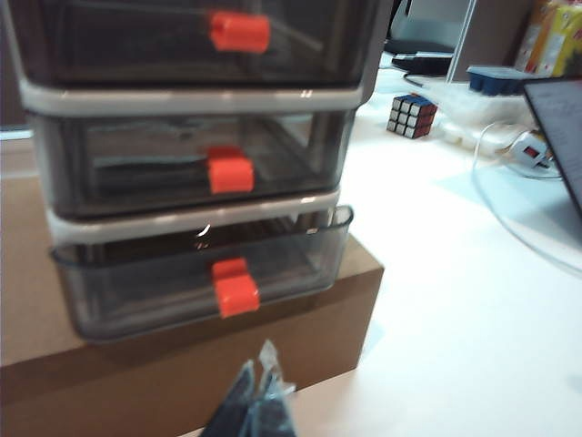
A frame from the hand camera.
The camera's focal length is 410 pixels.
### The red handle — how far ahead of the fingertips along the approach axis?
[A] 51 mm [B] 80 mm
B

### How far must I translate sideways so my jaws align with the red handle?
19 mm to the left.

